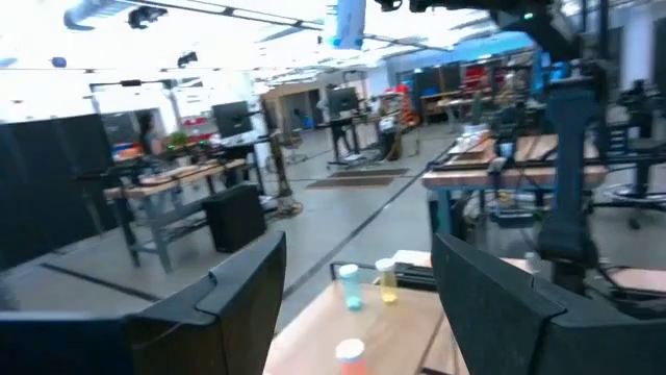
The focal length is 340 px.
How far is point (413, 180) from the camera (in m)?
4.766
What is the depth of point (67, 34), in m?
4.274
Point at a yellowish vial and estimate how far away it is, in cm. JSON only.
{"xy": [385, 265], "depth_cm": 48.7}
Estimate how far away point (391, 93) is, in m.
5.242
